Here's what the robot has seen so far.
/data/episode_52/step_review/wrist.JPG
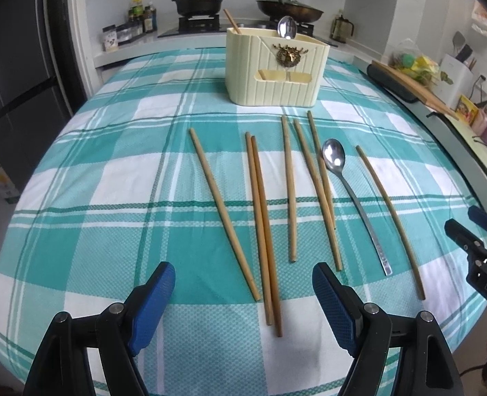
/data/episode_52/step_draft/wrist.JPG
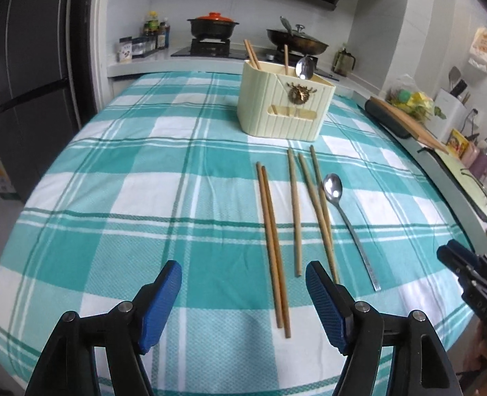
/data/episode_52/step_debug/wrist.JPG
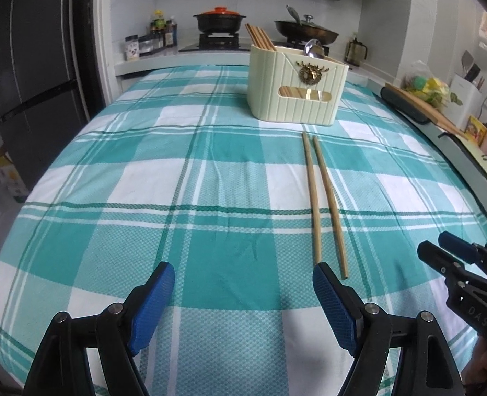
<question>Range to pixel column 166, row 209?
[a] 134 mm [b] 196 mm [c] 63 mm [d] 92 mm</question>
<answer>[b] 196 mm</answer>
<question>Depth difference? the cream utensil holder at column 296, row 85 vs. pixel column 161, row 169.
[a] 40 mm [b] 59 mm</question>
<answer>[b] 59 mm</answer>
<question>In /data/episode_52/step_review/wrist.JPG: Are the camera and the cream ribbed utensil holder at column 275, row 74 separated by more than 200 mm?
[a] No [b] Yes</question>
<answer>[b] Yes</answer>
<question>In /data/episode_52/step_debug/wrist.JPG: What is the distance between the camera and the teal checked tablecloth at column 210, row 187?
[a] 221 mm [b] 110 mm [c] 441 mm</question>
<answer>[a] 221 mm</answer>
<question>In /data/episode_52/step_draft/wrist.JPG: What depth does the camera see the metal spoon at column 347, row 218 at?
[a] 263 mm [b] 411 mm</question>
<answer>[a] 263 mm</answer>
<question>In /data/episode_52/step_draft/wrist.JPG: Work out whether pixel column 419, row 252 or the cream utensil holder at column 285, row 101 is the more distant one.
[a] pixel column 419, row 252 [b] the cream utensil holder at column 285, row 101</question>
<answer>[b] the cream utensil holder at column 285, row 101</answer>
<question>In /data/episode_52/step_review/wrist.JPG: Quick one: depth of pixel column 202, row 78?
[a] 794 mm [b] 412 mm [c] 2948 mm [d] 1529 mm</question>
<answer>[b] 412 mm</answer>
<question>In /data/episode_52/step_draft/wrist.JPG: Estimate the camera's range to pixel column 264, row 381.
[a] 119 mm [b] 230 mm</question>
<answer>[a] 119 mm</answer>
